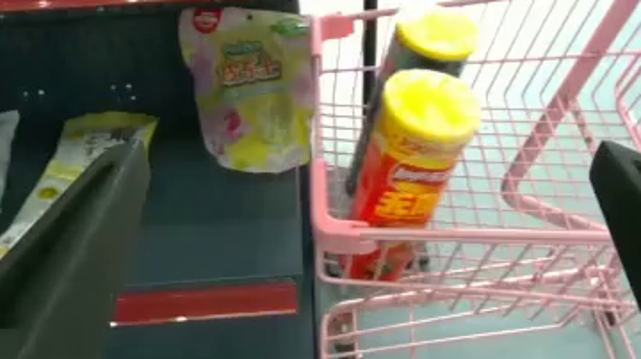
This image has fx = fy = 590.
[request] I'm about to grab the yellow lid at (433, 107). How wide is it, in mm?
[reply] 68mm
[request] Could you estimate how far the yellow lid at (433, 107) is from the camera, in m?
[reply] 0.402m
